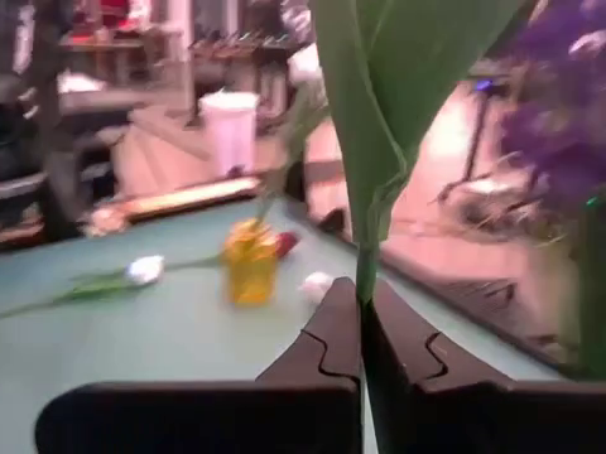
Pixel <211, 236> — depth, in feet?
2 feet
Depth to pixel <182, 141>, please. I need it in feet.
13 feet
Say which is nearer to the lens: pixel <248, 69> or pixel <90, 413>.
Pixel <90, 413>
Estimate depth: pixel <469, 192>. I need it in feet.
11 feet
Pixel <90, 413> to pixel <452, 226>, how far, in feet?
10 feet
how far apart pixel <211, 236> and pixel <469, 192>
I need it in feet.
10 feet
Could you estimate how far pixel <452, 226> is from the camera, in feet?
9 feet
